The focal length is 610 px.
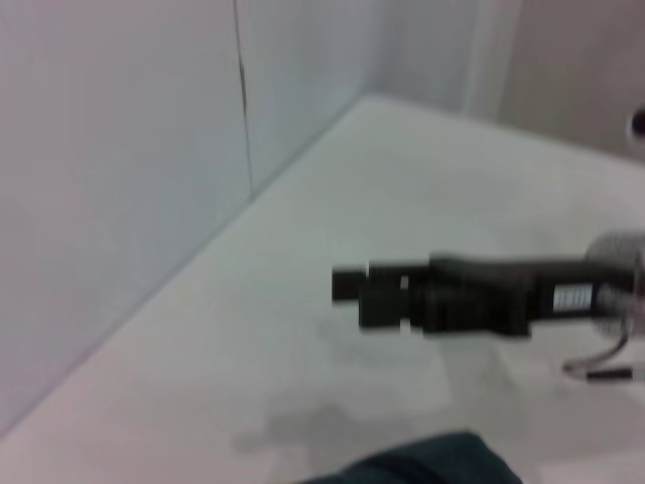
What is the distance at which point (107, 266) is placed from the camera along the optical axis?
0.473 metres

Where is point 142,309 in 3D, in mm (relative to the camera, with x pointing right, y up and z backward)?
(-150, -56, -533)

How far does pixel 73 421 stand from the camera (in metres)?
0.453

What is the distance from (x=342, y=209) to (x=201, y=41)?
241mm

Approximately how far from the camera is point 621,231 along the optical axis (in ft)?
2.040

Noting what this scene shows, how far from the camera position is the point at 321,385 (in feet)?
1.565

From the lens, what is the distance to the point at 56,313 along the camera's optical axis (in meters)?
0.444

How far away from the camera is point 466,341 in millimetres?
512

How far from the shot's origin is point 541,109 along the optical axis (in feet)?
4.072

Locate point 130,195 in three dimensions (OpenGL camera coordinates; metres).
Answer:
(-0.139, 0.037, -0.462)

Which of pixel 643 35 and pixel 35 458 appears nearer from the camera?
pixel 35 458

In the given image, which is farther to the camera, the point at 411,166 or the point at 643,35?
the point at 643,35

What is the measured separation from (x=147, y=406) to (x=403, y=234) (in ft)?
0.960

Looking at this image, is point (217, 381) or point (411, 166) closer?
point (217, 381)

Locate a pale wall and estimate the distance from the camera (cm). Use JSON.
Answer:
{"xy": [112, 151], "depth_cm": 42.8}

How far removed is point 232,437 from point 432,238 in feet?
0.926

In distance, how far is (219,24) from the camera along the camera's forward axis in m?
0.473

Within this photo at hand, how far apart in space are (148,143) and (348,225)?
9.22 inches
